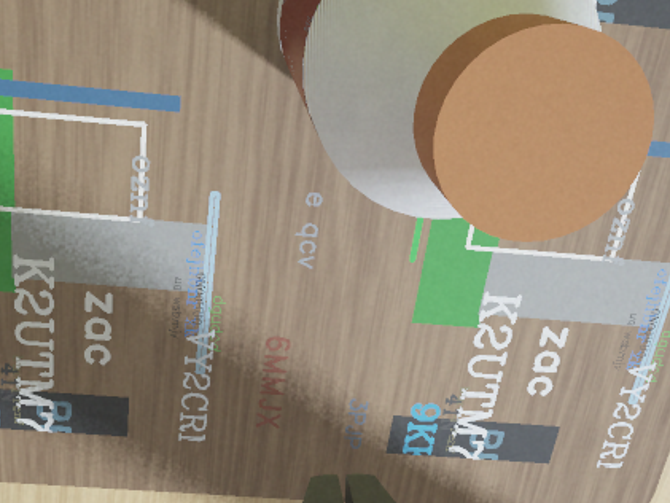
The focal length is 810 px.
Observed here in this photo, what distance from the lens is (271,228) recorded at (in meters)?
0.272

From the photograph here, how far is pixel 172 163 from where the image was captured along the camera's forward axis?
0.851 ft

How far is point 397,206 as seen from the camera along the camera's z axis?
0.523 ft

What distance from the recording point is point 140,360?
284 millimetres

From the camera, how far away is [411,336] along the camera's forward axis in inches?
11.56

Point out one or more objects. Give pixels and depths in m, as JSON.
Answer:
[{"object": "bottle", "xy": [492, 97], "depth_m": 0.111}]

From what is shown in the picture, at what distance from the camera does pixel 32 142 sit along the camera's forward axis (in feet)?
0.823

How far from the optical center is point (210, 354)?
11.28 inches

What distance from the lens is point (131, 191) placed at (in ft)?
0.856

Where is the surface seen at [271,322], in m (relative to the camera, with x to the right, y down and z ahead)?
(-0.023, 0.025, 0.285)
